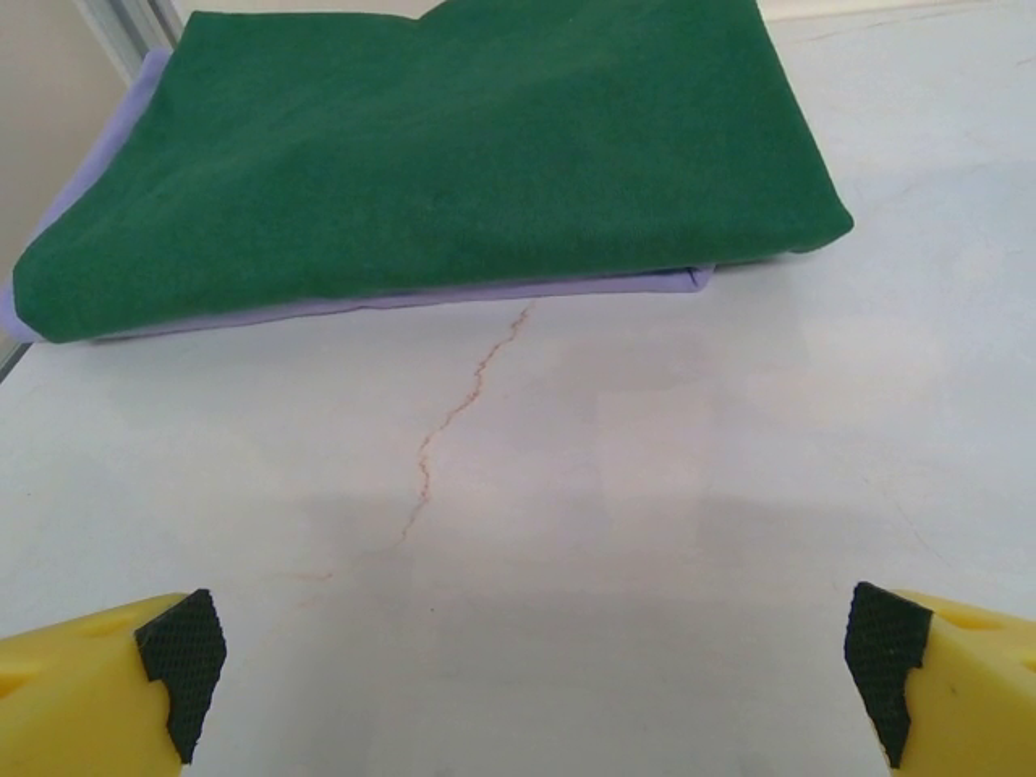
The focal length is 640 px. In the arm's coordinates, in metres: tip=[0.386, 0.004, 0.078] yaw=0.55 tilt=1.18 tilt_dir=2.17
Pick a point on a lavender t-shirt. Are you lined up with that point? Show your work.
Lavender t-shirt: at (81, 191)
Spot straight below the gripper: (563, 734)
Gap right in the image ≈ -0.192 m
Gap up in the image ≈ 0.203 m
Image right, in the arm's axes = (cos(yaw), sin(yaw)) = (cos(0.55), sin(0.55)) = (0.853, 0.523)
Image up, in the arm's axes = (-sin(yaw), cos(yaw)) = (-0.523, 0.853)
Move = gap right × image right + gap up × image up = -0.192 × (0.853, 0.523) + 0.203 × (-0.523, 0.853) = (-0.270, 0.073) m
Target = tip + move = (0.386, 0.004) + (-0.270, 0.073) = (0.116, 0.077) m
Distance to move = √((-0.270)² + 0.073²) = 0.280 m
Lined up (within 0.02 m)? 0.280 ≥ 0.02, so no
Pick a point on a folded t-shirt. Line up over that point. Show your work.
Folded t-shirt: at (437, 148)
Spot straight below the gripper: (563, 734)
Gap right in the image ≈ -0.031 m
Gap up in the image ≈ 0.171 m
Image right, in the arm's axes = (cos(yaw), sin(yaw)) = (cos(0.55), sin(0.55)) = (0.853, 0.523)
Image up, in the arm's axes = (-sin(yaw), cos(yaw)) = (-0.523, 0.853)
Move = gap right × image right + gap up × image up = -0.031 × (0.853, 0.523) + 0.171 × (-0.523, 0.853) = (-0.116, 0.130) m
Target = tip + move = (0.386, 0.004) + (-0.116, 0.130) = (0.270, 0.134) m
Distance to move = √((-0.116)² + 0.130²) = 0.174 m
Already lined up (within 0.02 m)? 0.174 ≥ 0.02, so no
